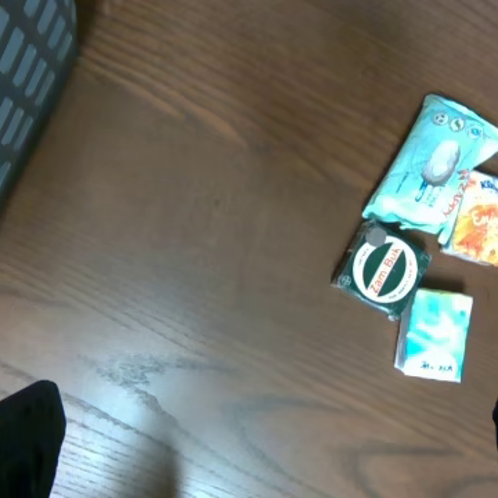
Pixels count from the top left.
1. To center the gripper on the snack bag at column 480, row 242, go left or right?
The snack bag at column 480, row 242? right.
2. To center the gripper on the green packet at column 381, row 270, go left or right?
The green packet at column 381, row 270? right.
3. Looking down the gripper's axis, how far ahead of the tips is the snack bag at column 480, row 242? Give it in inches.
About 10.8 inches.
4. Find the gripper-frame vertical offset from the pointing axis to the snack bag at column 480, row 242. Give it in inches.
You'd move 3.5 inches down.
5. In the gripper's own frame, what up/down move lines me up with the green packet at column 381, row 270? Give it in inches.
Go 4.3 inches down.
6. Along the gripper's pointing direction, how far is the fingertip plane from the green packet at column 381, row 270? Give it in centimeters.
The green packet at column 381, row 270: 26.1 centimeters.
